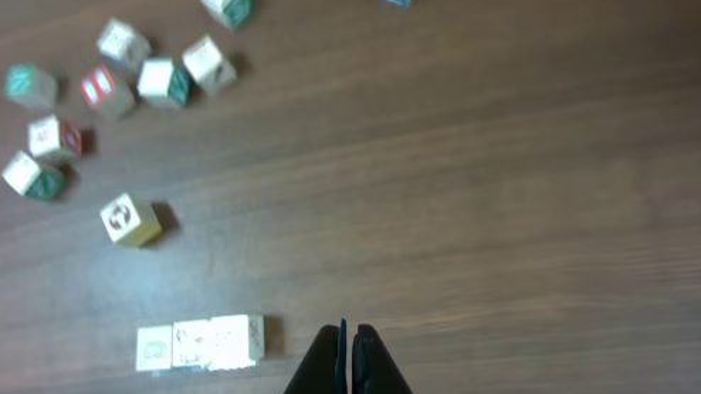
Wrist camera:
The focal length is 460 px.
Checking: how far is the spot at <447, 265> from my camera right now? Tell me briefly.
I'd estimate 33.4 centimeters.
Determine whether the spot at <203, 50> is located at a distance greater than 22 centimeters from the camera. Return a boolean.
True
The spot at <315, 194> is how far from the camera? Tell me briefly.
Close to 37.1 centimeters.
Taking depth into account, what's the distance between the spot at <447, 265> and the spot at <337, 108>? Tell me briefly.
About 15.8 centimeters, straight-line.
